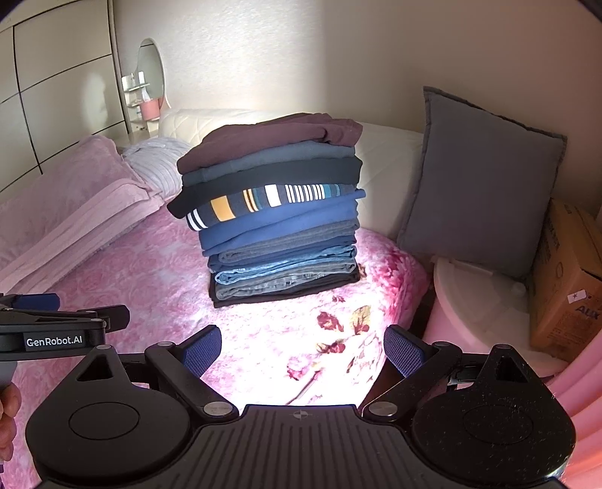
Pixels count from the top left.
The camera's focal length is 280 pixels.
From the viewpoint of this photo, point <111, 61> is 147cm away.
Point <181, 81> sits 132cm from the camera.
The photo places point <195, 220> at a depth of 59cm.
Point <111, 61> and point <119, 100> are 37cm apart.
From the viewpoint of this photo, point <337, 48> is 78cm away.
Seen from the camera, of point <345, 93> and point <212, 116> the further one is point <212, 116>.
